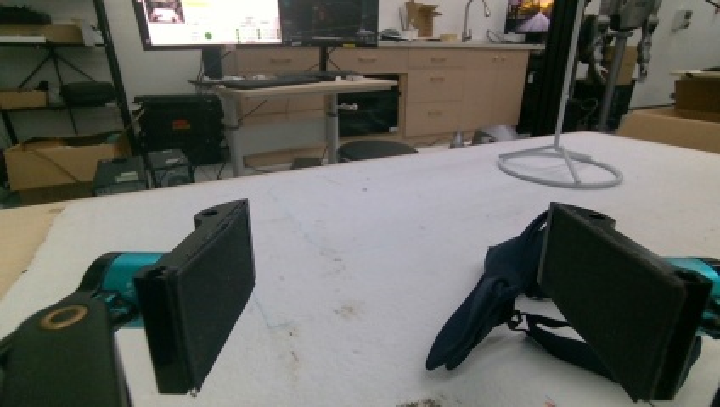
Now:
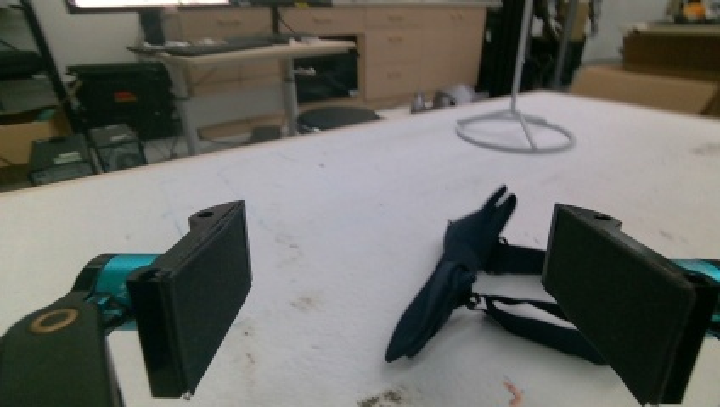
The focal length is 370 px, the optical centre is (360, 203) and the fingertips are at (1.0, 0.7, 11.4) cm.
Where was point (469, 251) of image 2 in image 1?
[511, 270]
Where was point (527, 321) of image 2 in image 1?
[570, 343]
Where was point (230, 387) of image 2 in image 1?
[275, 380]
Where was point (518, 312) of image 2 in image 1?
[561, 333]
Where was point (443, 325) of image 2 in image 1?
[484, 337]
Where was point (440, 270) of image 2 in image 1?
[481, 285]
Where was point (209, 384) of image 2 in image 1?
[256, 376]
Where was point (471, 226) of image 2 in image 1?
[512, 248]
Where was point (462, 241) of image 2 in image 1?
[504, 262]
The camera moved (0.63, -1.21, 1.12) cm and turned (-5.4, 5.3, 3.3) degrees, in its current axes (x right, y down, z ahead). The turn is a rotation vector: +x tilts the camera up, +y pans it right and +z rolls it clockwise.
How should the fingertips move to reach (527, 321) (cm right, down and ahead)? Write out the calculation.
In image 1: (570, 343)
Lens distortion: small
With the camera's turn undone = (570, 343) rotated by (5.4, -5.3, -3.3) degrees = (528, 289)
Shift in y = 289 - 321 = -32 px
Pixels from centre = 289 - 203 = 86 px
Depth = (focal length * move down - pixels from centre * move ahead) / shift = (370 * (-1.21) - 86 * 1.12) / (-32) = (-447.7 - 96.32) / (-32) = -544.02 / (-32) = 17.0 cm
Right of the camera = (x - centre x) * depth / focal length = (527 - 360) * 17.0 / 370 = 7.7 cm
Down from the camera = (y - centre y) * depth / focal length = (321 - 203) * 17.0 / 370 = 5.4 cm
Offset = (right, down, depth) - fingertips = (7.7, 5.4, 17.0) - (1.0, 0.7, 11.4) = (6.7, 4.7, 5.6) cm
Between the fingers? no
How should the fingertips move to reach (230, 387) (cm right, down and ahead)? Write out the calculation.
In image 1: (275, 380)
Lens distortion: small
With the camera's turn undone = (275, 380) rotated by (5.4, -5.3, -3.3) degrees = (252, 348)
Shift in y = 348 - 387 = -39 px
Pixels from centre = 348 - 203 = 145 px
Depth = (focal length * move down - pixels from centre * move ahead) / shift = (370 * (-1.21) - 145 * 1.12) / (-39) = (-447.7 - 162.4) / (-39) = -610.1 / (-39) = 15.6 cm
Right of the camera = (x - centre x) * depth / focal length = (230 - 360) * 15.6 / 370 = -5.5 cm
Down from the camera = (y - centre y) * depth / focal length = (387 - 203) * 15.6 / 370 = 7.8 cm
Offset = (right, down, depth) - fingertips = (-5.5, 7.8, 15.6) - (1.0, 0.7, 11.4) = (-6.5, 7.1, 4.2) cm
Between the fingers? no
